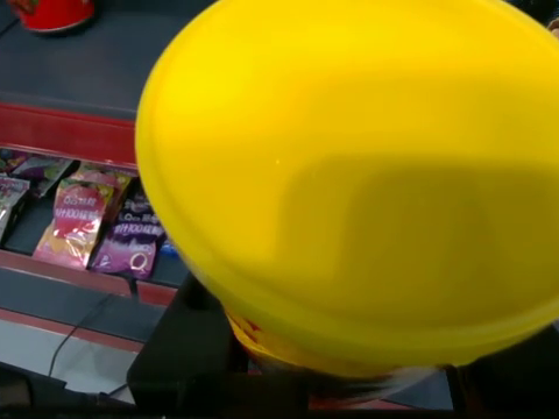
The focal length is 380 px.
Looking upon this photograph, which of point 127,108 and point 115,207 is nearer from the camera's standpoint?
point 127,108

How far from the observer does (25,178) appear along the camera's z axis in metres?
0.83

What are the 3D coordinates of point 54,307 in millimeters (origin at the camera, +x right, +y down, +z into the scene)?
(-604, 266, 1079)

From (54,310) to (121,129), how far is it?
969mm

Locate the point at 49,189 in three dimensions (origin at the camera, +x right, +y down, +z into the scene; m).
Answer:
(-0.464, -0.041, 0.812)

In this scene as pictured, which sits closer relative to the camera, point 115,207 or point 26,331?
point 115,207

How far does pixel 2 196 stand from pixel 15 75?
54.3 centimetres

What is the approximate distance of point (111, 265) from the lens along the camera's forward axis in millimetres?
704

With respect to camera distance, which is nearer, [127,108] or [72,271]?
[127,108]

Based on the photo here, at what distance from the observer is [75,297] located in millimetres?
1087

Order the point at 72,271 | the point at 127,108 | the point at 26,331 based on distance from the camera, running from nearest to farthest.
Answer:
1. the point at 127,108
2. the point at 72,271
3. the point at 26,331

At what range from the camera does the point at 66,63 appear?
35.7 cm

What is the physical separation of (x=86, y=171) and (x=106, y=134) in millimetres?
550

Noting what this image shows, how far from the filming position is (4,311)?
1.09 m

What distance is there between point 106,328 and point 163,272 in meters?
0.49

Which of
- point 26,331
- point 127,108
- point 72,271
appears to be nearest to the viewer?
point 127,108

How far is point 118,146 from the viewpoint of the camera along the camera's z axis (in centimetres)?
31.5

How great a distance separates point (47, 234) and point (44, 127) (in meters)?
0.50

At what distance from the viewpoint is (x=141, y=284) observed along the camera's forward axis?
0.69 m

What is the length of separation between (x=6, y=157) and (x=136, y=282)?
0.45 meters

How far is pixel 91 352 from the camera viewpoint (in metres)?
1.11

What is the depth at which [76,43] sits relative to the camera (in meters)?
0.38

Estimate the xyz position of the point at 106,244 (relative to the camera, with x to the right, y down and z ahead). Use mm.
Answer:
(-314, 65, 724)
